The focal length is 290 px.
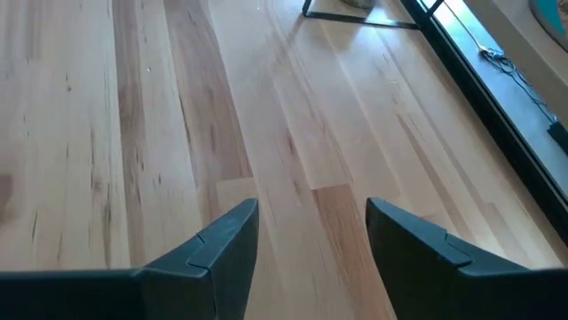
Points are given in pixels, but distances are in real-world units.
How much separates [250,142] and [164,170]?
0.229 feet

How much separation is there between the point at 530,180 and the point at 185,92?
0.390 m

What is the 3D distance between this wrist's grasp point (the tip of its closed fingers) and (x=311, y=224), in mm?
116

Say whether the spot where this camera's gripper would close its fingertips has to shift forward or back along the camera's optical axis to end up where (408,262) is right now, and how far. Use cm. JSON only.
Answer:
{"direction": "back", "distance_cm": 3.4}

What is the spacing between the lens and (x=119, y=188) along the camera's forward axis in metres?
0.187

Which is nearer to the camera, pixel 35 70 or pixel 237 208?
pixel 237 208

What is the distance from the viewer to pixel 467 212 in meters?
0.285

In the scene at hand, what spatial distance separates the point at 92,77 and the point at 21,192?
0.316ft

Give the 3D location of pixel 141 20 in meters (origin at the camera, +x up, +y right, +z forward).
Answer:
(0.129, -0.136, 0.262)

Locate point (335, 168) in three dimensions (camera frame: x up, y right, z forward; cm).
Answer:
(-0.7, 4.1, 25.5)

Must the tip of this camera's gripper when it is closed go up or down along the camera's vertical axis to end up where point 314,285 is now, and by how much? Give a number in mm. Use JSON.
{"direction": "down", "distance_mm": 68}

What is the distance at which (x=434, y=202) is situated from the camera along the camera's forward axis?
0.906 ft

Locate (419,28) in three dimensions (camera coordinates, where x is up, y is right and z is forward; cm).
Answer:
(20.5, 19.9, 44.1)

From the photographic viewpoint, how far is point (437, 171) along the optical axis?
0.982ft

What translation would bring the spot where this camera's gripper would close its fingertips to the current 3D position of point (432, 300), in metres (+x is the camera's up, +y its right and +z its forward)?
(-0.013, 0.022, -0.044)

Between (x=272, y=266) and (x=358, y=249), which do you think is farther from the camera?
(x=358, y=249)

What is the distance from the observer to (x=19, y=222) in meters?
0.160

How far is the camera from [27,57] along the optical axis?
0.208m

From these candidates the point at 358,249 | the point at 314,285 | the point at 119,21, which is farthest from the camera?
the point at 119,21

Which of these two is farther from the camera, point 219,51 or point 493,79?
point 493,79

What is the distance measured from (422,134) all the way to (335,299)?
0.208m

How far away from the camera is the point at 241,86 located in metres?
0.264

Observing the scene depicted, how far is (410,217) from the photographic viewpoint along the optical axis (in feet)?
0.282

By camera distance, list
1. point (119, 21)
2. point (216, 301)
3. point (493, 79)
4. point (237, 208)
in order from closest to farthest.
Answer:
1. point (216, 301)
2. point (237, 208)
3. point (119, 21)
4. point (493, 79)

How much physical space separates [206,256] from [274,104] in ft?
0.713

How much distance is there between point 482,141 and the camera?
13.90 inches

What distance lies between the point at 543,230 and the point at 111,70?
450 mm
